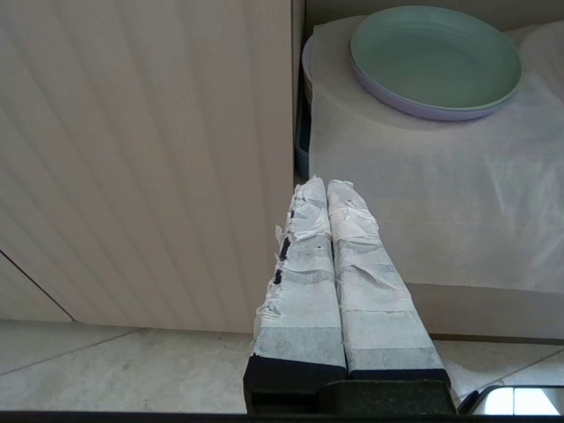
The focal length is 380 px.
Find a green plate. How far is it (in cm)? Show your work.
Position in the image: (432, 53)
Endpoints: (351, 39), (520, 76)
Size in pixels = sqrt((520 - 351)**2 + (76 - 39)**2) = 173 px
Physical size ~ 19.3 cm
Depth = focal length * physical size / size in pixels = 380 * 19.3 / 173 = 42.4 cm
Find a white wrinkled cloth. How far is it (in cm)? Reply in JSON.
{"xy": [516, 197], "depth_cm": 39.2}
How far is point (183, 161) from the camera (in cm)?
35.9
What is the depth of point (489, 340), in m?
0.671
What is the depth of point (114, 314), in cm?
64.0
